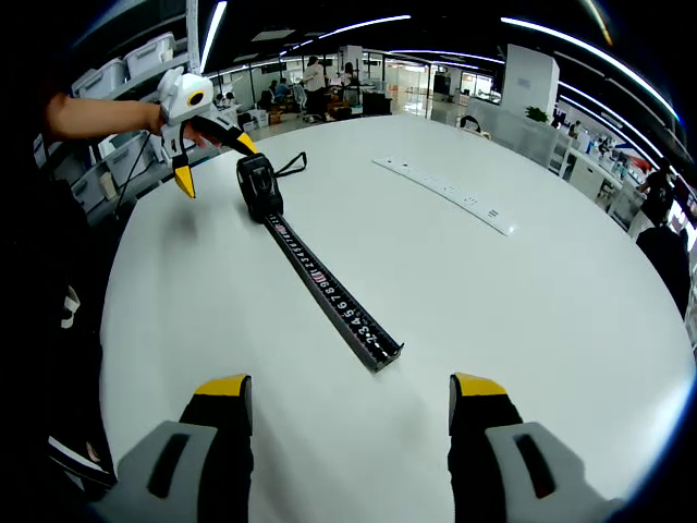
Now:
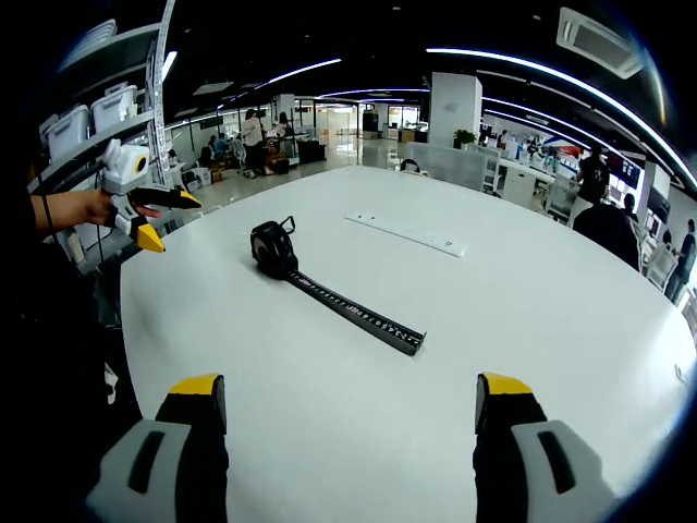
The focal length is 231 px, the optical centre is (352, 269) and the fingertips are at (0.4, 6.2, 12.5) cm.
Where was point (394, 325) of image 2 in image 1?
[364, 315]
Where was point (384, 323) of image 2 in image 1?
[352, 308]
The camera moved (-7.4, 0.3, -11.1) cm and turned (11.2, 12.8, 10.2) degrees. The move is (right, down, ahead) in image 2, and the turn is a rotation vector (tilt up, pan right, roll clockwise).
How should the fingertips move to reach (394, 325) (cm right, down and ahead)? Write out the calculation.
In image 1: (364, 315)
Lens distortion: small
With the camera's turn undone = (364, 315) rotated by (-11.2, -12.8, -10.2) degrees = (324, 367)
Shift in x = 324 - 394 = -70 px
Pixels from centre = 324 - 352 = -28 px
Depth = (focal length × move right - pixels from centre × move ahead) / shift = (231 × (-7.4) - (-28) × (-11.1)) / (-70) = (-1709.4 - 310.8) / (-70) = -2020.2 / (-70) = 28.9 cm
Right of the camera ≈ 5.4 cm
Down from the camera ≈ 7.3 cm
Offset = (right, down, depth) - fingertips = (5.4, 7.3, 28.9) - (0.4, 6.2, 12.5) = (5.0, 1.1, 16.4) cm
Would the fingertips close on that exact spot? no
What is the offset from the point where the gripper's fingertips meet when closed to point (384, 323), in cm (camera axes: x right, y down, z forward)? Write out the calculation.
In image 1: (352, 308)
Lens distortion: small
With the camera's turn undone = (352, 308) rotated by (-11.2, -12.8, -10.2) degrees = (310, 362)
Shift in x = 310 - 384 = -74 px
Pixels from centre = 310 - 352 = -42 px
Depth = (focal length × move right - pixels from centre × move ahead) / shift = (231 × (-7.4) - (-42) × (-11.1)) / (-74) = (-1709.4 - 466.2) / (-74) = -2175.6 / (-74) = 29.4 cm
Right of the camera ≈ 4.2 cm
Down from the camera ≈ 7.1 cm
Offset = (right, down, depth) - fingertips = (4.2, 7.1, 29.4) - (0.4, 6.2, 12.5) = (3.8, 0.9, 16.9) cm
Would the fingertips close on that exact spot? no
